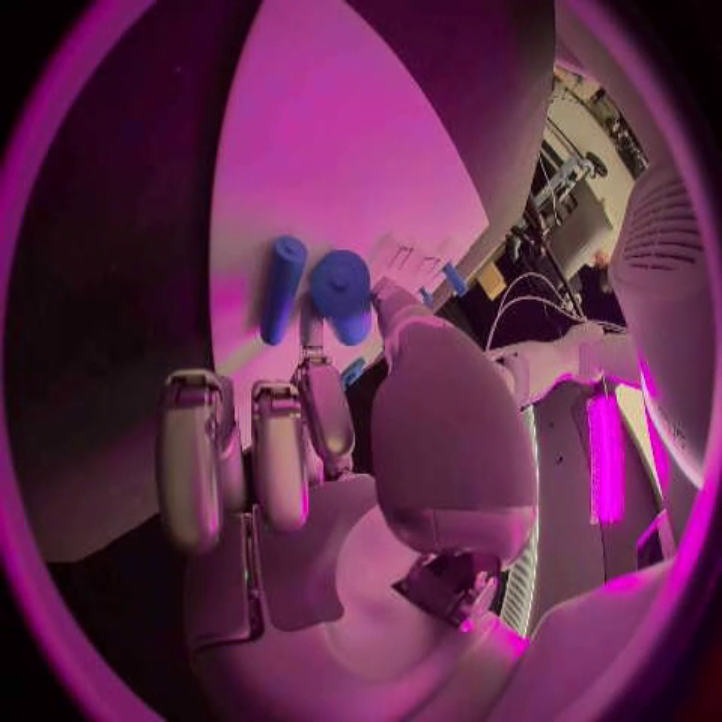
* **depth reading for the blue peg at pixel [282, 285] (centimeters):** 8.2
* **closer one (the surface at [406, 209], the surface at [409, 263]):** surface at [406, 209]
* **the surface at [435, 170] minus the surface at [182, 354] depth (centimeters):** 2.1
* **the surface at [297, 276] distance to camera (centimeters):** 8.1
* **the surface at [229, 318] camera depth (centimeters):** 9.0
